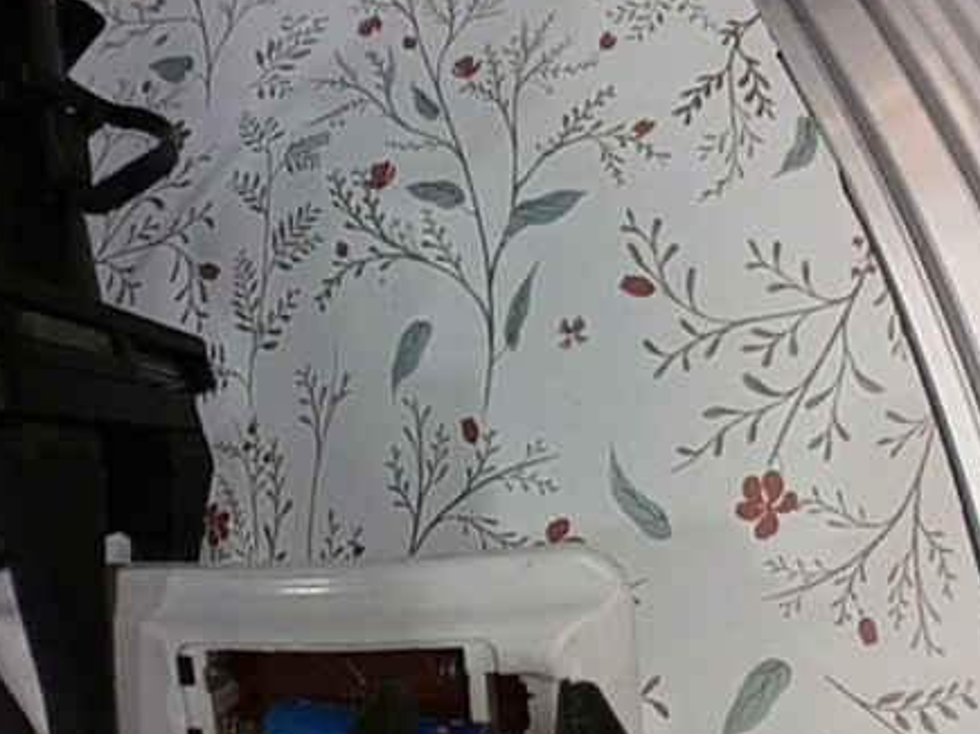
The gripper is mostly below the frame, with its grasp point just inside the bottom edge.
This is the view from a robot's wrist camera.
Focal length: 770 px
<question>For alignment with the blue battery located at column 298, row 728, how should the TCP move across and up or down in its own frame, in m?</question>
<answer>The alignment correction needed for the blue battery located at column 298, row 728 in the tool frame is 0.032 m to the left and 0.023 m down.</answer>
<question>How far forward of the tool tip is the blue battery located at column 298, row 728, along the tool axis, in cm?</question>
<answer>Projected onto the approach axis, the distance from the fingertips to the blue battery located at column 298, row 728 comes to 1.3 cm.</answer>
